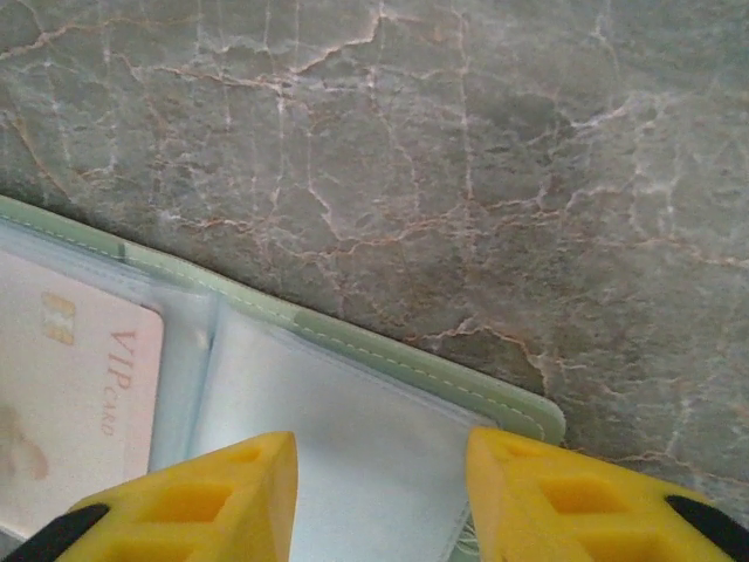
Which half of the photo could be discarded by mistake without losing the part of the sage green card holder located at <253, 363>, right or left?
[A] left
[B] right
B
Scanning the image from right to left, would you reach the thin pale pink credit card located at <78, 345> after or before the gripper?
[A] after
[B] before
A
